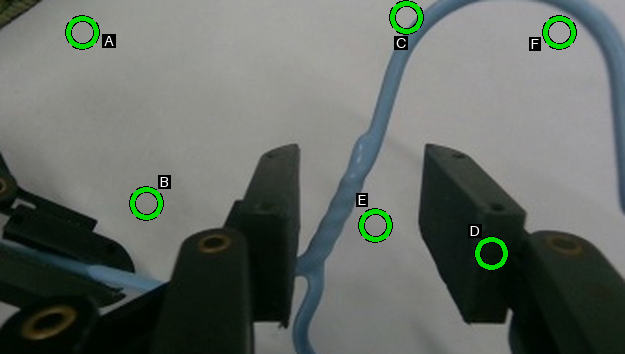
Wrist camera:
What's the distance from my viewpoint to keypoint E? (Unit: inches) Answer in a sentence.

I'd say 6.1 inches.

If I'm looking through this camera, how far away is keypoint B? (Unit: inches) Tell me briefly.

Close to 7.0 inches.

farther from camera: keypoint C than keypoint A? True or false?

false

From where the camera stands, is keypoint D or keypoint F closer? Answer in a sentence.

It's keypoint D.

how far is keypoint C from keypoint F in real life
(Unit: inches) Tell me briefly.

~2.7 inches

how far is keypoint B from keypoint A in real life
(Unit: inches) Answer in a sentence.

They're about 4.8 inches apart.

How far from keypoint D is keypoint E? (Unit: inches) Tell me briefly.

approx 3.2 inches

